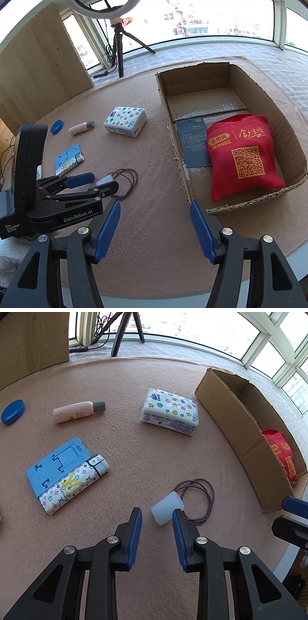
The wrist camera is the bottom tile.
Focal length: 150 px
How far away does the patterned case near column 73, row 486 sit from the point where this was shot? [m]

0.125 m

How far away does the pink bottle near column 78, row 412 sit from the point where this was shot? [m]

0.160 m

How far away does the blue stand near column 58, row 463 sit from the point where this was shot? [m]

0.134 m

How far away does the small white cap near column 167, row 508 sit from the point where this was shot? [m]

0.130 m

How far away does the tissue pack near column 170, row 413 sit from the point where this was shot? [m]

0.173 m

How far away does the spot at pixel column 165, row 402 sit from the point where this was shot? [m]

0.180 m

